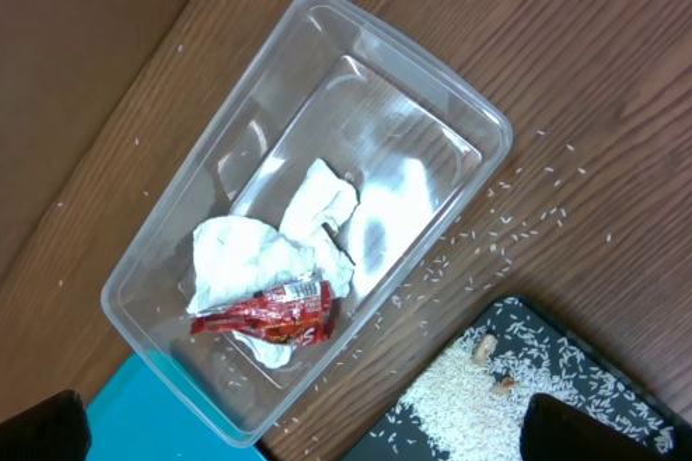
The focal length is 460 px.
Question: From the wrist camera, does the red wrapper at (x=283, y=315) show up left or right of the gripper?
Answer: Hmm, left.

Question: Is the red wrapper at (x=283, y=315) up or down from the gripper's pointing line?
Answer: Move down.

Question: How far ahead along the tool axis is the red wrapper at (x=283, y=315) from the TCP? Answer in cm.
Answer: Around 28.1 cm forward.

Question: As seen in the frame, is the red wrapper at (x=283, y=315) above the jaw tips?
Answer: Yes.

